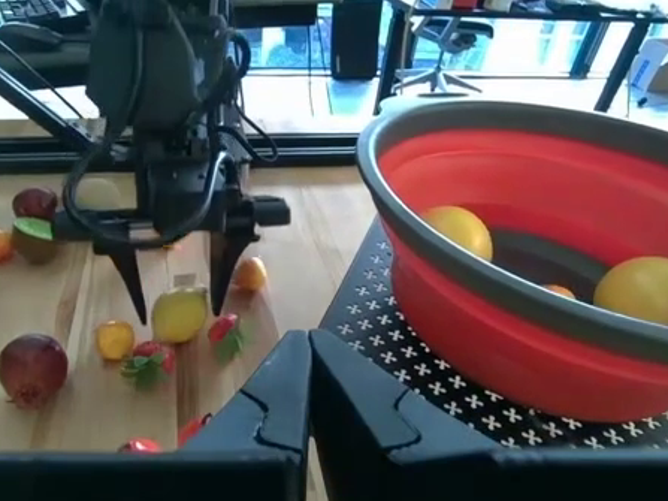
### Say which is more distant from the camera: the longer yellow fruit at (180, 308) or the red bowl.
The longer yellow fruit

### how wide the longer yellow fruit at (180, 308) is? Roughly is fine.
~5 centimetres

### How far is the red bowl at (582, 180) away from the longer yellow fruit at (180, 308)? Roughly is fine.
~29 centimetres

